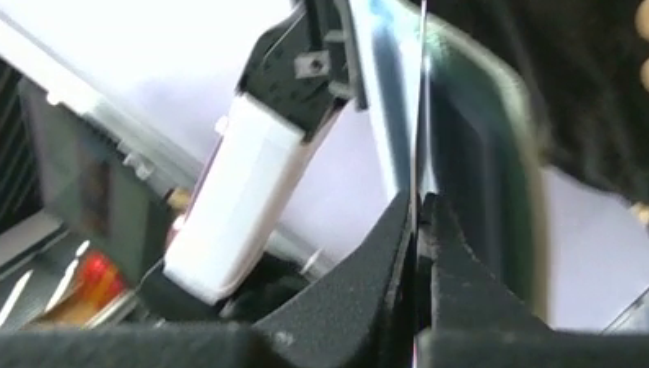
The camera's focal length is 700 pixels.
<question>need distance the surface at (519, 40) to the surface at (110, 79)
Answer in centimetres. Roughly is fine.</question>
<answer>Roughly 57 cm</answer>
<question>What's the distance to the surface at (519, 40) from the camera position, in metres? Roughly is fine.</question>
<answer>Roughly 0.52 m</answer>
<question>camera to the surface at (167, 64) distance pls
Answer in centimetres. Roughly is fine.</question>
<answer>Roughly 88 cm</answer>
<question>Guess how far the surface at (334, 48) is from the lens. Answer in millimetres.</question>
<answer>Roughly 311 mm</answer>
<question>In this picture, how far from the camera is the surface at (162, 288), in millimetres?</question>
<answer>Roughly 559 mm</answer>
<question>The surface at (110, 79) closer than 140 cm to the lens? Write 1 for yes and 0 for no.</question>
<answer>1</answer>
